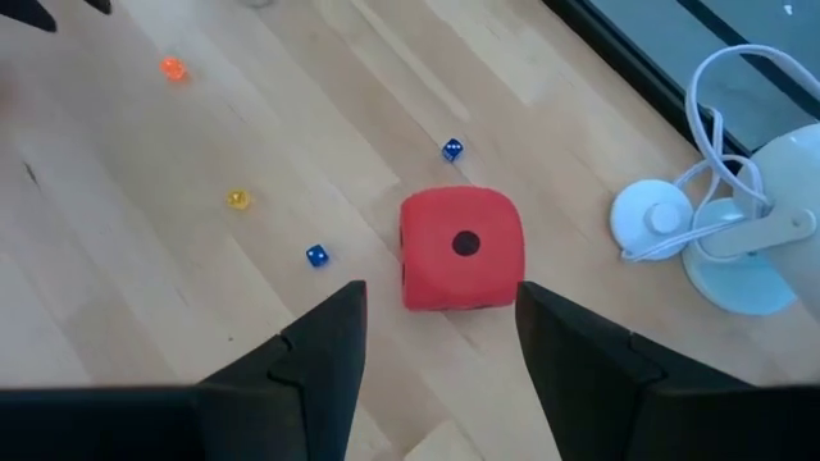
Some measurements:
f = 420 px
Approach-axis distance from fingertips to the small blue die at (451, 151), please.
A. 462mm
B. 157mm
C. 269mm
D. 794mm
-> C
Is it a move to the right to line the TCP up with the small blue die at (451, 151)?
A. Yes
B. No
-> A
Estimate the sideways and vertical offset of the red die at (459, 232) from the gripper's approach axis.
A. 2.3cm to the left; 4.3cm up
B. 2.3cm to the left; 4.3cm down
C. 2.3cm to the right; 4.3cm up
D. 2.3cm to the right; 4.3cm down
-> D
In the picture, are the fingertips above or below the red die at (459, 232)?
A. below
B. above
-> A
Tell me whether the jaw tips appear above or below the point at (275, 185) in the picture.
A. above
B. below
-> B
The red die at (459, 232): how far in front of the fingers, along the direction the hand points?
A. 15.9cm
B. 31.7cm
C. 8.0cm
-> A
